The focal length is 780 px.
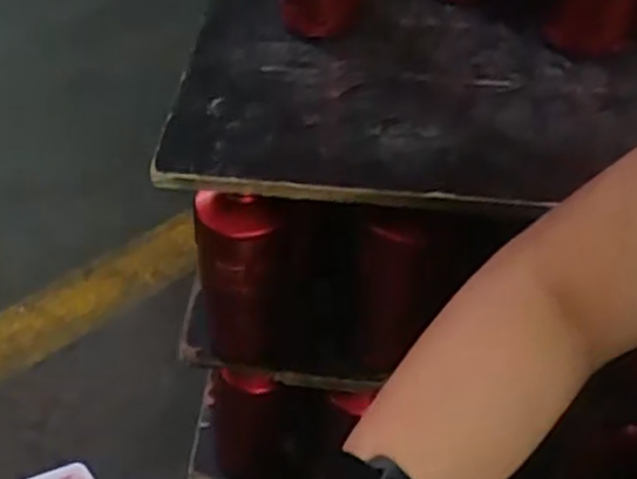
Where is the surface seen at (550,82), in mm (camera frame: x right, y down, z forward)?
(199, -135, 714)

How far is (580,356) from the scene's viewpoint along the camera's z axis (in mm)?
383

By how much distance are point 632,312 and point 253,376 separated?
1.587 ft

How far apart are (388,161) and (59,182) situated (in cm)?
90.2

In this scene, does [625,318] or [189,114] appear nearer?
[625,318]

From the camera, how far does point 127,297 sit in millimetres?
1285

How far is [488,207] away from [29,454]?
0.803 metres

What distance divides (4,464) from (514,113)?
83.9 centimetres

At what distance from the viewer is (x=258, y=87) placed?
69.2 cm

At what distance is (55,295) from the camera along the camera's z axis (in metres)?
1.252

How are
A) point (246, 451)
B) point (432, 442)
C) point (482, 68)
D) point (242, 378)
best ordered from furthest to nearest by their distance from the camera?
point (246, 451)
point (242, 378)
point (482, 68)
point (432, 442)

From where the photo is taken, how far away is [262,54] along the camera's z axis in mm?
726

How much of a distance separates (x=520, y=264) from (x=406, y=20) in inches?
18.32

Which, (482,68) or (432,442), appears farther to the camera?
(482,68)

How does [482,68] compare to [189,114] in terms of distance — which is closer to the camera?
[189,114]

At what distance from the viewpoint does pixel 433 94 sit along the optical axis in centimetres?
69.3

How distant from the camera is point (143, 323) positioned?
1266mm

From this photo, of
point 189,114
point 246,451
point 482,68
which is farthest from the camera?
point 246,451

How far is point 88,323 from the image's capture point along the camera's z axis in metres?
1.265

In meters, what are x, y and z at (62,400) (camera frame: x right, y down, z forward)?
(-0.393, 0.248, 1.162)

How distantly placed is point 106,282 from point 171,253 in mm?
121

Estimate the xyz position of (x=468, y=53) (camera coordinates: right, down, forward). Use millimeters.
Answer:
(134, -167, 739)

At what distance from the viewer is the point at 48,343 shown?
4.057ft
